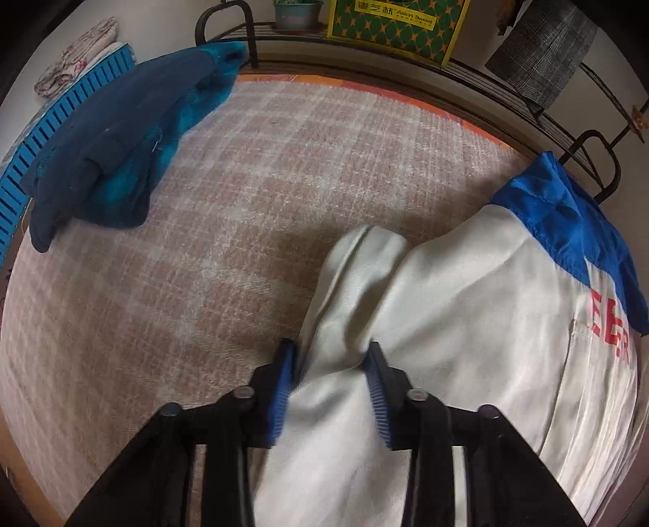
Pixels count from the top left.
Question: What distance is the point at (342, 330) from the camera at, in centimeters?
Answer: 11.5

Question: I'd like the distance from the camera to the point at (381, 98). (in centimeters)
Answer: 20.5

Question: Could you check which is nearer to the camera, the point at (448, 228) or the point at (451, 286)?
Answer: point at (451, 286)

